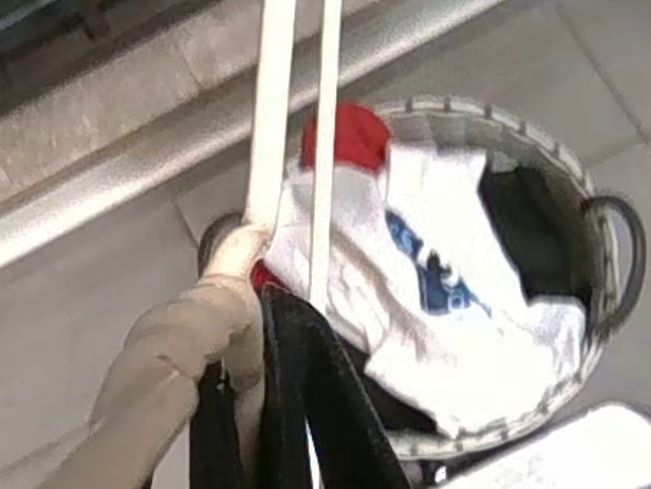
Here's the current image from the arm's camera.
Distance to the spot at pixel (489,36) exceeds distance to the spot at pixel (483,130) by how much?
[A] 0.305 m [B] 0.463 m
[A] 0.305 m
Give me the depth of the spot at pixel (598,180).
[A] 2.387 m [B] 1.248 m
[B] 1.248 m
How far back from the lens is the spot at pixel (216,164)?
[A] 0.654 m [B] 1.222 m [C] 0.350 m
[B] 1.222 m
If you stretched a string from the spot at pixel (489,36) straight to the spot at pixel (170,64), how long would it be?
[A] 0.238 m [B] 0.439 m [C] 0.070 m [D] 0.129 m
[B] 0.439 m
Find the real distance, not the image one, between the spot at pixel (216,164) and the spot at pixel (598,180).
[A] 0.826 m [B] 0.272 m [C] 0.474 m
[C] 0.474 m
